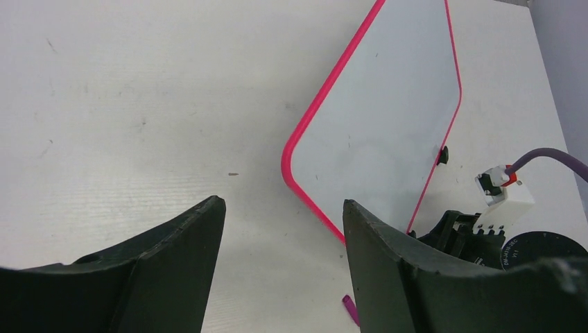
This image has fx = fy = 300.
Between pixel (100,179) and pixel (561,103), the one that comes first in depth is pixel (100,179).
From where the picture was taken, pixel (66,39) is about 13.9 in away.
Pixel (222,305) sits 13.9 in from the camera.
